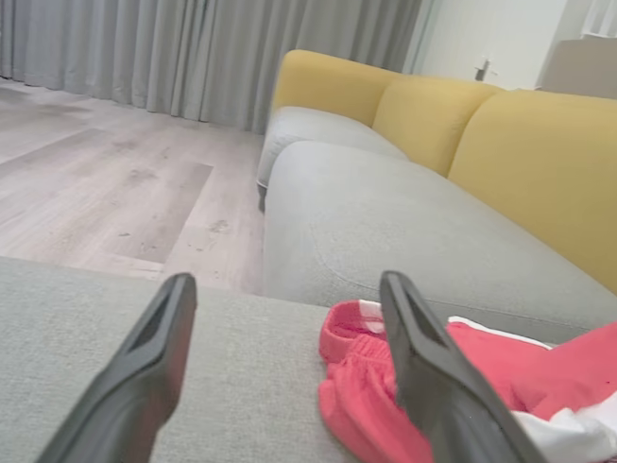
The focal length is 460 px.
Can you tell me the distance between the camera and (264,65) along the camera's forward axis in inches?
138.82

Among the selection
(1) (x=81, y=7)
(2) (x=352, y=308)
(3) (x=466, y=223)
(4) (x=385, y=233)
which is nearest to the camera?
(2) (x=352, y=308)

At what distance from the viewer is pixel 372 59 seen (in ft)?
11.741

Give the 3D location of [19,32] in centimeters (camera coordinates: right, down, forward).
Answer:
(-208.7, -144.2, 323.9)

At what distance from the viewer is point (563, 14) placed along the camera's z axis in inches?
69.56

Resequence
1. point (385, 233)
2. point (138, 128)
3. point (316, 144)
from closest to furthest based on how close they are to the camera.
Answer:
point (385, 233) → point (316, 144) → point (138, 128)

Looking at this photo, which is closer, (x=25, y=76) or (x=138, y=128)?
(x=138, y=128)

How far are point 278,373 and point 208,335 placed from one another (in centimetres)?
6.2

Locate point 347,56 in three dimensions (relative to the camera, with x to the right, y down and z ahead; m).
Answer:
(0.289, -1.319, 3.549)

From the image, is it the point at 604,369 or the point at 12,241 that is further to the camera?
the point at 12,241

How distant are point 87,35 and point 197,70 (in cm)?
83.2

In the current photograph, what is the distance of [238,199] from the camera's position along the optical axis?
193.5 centimetres

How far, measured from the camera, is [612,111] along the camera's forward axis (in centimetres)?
104.1

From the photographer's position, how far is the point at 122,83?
135.71 inches

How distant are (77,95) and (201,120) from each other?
0.912 m

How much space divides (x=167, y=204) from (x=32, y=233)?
0.529m

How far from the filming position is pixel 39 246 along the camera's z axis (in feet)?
3.768

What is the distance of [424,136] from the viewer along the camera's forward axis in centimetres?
193.9

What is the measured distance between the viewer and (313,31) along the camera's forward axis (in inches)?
137.12

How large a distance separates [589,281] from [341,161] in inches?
25.64

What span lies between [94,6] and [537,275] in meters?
3.585

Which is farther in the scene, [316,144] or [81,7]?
[81,7]

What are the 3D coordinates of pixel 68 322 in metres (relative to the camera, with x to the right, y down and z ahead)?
(-0.168, 0.064, 0.312)
